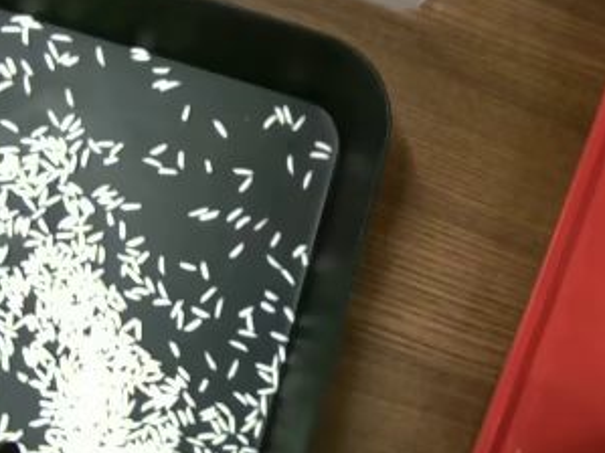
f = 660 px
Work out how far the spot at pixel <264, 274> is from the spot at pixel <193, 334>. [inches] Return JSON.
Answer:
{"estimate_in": 1.2}
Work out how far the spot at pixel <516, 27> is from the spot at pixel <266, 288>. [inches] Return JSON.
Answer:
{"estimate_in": 5.4}
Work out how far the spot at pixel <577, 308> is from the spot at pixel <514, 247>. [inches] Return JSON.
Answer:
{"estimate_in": 1.3}
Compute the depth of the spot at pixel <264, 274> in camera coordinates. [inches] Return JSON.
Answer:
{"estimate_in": 9.0}
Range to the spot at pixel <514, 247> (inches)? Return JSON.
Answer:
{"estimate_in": 9.4}
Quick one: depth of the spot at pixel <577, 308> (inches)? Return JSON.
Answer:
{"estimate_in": 9.4}
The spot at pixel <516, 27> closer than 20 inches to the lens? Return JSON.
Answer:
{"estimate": true}
